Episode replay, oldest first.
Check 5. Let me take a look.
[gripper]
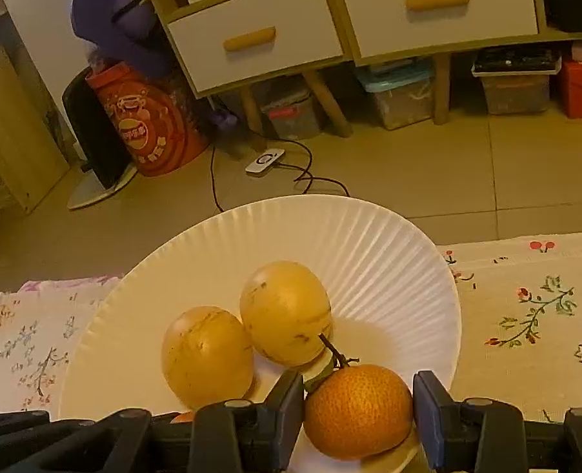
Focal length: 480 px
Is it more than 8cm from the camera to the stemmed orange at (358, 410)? yes
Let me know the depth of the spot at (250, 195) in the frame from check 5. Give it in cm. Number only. 104.5
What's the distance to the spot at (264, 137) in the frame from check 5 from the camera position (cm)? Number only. 119.6
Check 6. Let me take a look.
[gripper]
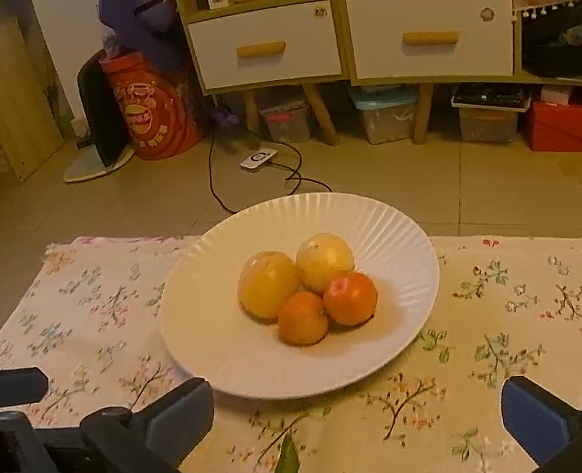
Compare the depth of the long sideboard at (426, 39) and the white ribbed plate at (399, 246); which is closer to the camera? white ribbed plate
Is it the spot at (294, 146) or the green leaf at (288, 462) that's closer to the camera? green leaf at (288, 462)
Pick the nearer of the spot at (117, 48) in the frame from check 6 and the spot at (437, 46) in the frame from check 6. spot at (437, 46) in the frame from check 6
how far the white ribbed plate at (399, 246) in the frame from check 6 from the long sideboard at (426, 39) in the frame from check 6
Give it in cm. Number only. 75.8
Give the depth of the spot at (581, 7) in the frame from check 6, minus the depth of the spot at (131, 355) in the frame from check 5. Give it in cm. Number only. 52.3
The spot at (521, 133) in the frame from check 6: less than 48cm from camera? no
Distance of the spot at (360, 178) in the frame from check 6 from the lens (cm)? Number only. 109.6
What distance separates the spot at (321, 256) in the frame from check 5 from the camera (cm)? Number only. 26.6
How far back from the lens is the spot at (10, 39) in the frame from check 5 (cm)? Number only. 145.0
